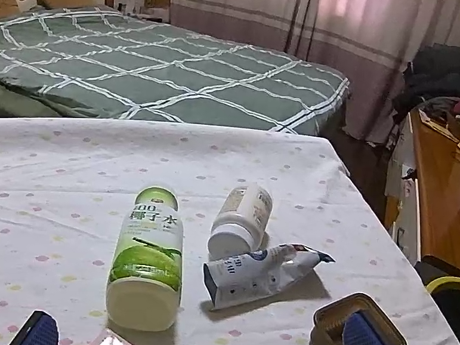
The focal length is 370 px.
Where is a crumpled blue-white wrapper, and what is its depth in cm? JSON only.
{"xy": [259, 273], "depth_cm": 30.3}
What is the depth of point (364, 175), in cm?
234.0
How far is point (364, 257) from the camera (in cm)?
38.0
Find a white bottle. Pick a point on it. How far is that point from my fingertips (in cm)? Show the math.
Where the fingertips would meet: pixel (195, 313), depth ≈ 13.1 cm
White bottle: pixel (241, 219), depth ≈ 32.3 cm
Ahead = object depth − fingertip depth = 32.3 − 13.1 = 19.2 cm
Right of the fingertips ≈ 4.1 cm
Down from the fingertips ≈ -3.3 cm
Total distance = √(ahead² + right² + down²) = √(19.2² + 4.1² + (-3.3)²) = 19.9 cm
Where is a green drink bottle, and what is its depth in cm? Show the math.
Pixel: (149, 249)
Edge pixels: (113, 255), (182, 262)
Span in pixels = √((182 − 113)² + (262 − 255)²) = 69 px
Physical span ≈ 4.8 cm
Distance from the camera = focal length × physical span / span in pixels = 370 × 4.8 / 69 = 25.7 cm
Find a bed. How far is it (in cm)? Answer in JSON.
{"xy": [128, 70], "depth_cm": 141.8}
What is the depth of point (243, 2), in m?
2.84
